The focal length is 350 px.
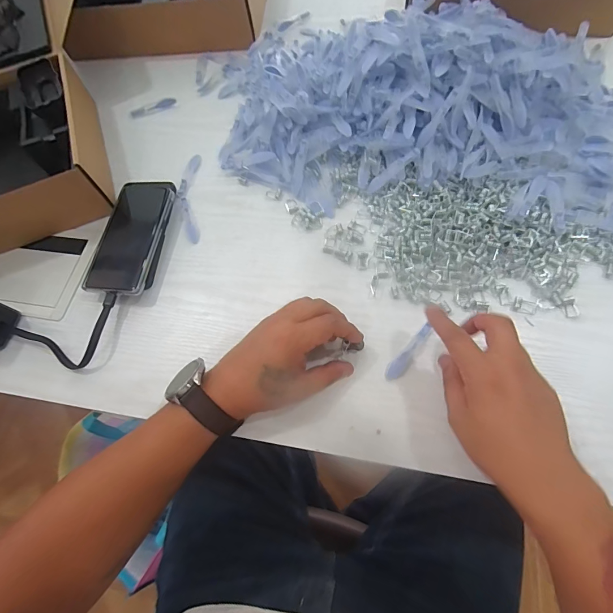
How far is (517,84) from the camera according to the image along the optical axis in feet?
1.477

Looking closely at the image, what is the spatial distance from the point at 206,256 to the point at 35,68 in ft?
1.304

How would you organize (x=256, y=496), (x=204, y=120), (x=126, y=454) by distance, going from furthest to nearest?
(x=204, y=120) > (x=256, y=496) > (x=126, y=454)

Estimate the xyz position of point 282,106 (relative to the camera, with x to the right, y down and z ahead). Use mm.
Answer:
(-35, -282, 496)

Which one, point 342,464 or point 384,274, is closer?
point 384,274

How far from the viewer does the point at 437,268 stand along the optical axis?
40.8 centimetres

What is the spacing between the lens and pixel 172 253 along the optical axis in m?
0.456

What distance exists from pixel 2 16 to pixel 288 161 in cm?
50.4

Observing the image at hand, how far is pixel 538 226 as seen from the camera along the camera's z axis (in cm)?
40.5

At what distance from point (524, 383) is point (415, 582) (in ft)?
1.024

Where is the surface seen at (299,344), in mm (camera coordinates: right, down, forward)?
(-7, 35, 322)

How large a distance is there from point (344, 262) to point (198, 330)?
0.192 meters

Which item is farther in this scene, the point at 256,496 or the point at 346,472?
the point at 346,472

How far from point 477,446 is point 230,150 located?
19.09 inches

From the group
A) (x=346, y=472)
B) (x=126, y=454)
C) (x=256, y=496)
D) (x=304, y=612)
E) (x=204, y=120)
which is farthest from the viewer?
(x=346, y=472)

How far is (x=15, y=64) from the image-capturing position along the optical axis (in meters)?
0.494

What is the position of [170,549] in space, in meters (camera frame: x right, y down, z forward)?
(-0.177, 0.314, 0.450)

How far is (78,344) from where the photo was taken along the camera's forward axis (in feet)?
1.289

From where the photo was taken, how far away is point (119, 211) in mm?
456

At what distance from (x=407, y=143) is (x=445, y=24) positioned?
0.152 meters

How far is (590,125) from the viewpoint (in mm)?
447

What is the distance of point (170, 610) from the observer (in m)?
0.412

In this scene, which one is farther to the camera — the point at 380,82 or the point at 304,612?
the point at 380,82
